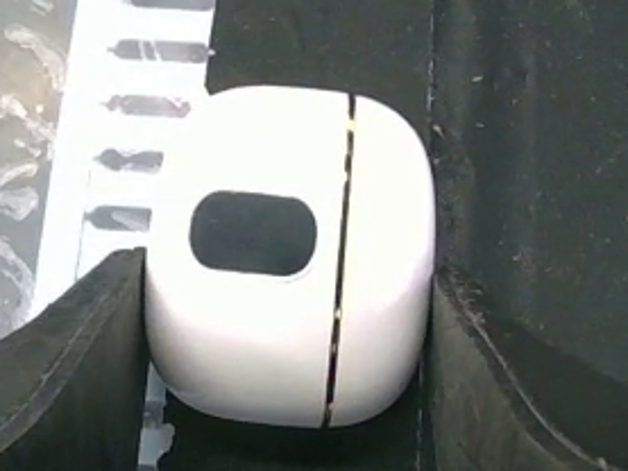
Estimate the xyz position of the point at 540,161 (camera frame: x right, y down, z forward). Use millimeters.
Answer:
(42, -14, 163)

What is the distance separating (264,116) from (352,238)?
2.4cm

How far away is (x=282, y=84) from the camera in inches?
6.43

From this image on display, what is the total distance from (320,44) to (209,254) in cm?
5.4

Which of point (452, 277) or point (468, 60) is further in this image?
point (468, 60)

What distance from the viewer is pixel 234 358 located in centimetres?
13.1

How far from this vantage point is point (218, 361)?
13.1cm

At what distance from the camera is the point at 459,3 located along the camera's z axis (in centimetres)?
17.0

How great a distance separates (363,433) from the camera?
0.486 feet

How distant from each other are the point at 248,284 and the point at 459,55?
6.7cm

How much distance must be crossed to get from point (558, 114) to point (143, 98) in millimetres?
77

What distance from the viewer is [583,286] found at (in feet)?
0.521

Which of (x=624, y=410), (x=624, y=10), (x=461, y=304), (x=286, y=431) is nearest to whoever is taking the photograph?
(x=624, y=410)

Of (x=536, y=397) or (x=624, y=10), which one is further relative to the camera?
(x=624, y=10)

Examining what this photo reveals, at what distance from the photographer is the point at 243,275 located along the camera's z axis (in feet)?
0.429

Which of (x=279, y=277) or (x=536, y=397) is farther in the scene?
(x=279, y=277)

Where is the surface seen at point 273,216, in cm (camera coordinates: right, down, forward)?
(-0.6, -0.3, 13.4)

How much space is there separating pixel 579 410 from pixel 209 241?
0.210 feet

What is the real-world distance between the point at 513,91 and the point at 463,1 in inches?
0.81

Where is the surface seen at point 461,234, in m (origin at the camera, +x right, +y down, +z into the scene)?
(0.026, 0.000, 0.159)

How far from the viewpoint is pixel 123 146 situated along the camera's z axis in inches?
6.28

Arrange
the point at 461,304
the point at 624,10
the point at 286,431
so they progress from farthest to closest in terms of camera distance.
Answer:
1. the point at 624,10
2. the point at 286,431
3. the point at 461,304

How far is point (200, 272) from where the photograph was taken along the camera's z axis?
131 millimetres
